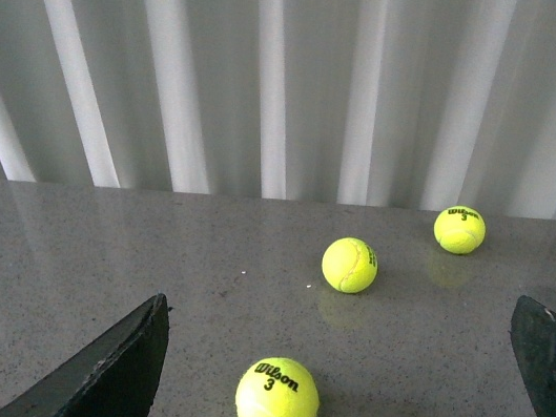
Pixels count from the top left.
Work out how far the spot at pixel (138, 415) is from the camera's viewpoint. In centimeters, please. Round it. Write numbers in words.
nine centimetres
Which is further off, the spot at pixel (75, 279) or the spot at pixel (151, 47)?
the spot at pixel (151, 47)
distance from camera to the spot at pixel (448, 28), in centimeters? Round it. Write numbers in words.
fifty-seven centimetres
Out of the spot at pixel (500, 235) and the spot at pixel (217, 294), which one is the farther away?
the spot at pixel (500, 235)
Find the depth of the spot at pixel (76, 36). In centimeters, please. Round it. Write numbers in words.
sixty-one centimetres
